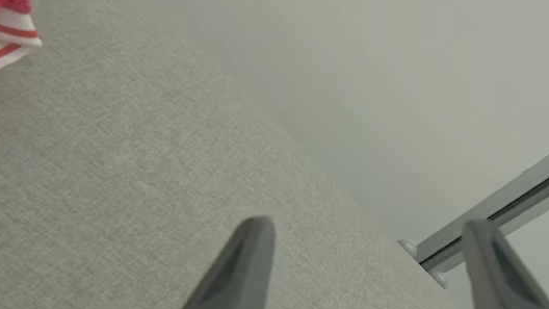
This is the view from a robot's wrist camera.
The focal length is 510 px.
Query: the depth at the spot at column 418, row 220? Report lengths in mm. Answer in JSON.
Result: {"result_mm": 740}
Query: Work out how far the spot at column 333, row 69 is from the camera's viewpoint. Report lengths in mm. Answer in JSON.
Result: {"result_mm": 693}
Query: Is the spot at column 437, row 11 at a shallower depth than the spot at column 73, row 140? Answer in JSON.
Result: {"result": false}
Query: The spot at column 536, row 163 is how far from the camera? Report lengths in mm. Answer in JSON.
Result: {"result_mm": 653}
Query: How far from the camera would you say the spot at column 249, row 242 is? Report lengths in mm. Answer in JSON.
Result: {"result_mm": 96}
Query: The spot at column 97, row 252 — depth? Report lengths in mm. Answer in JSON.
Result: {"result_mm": 233}
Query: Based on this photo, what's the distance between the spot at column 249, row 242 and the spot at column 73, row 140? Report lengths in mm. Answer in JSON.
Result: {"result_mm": 194}
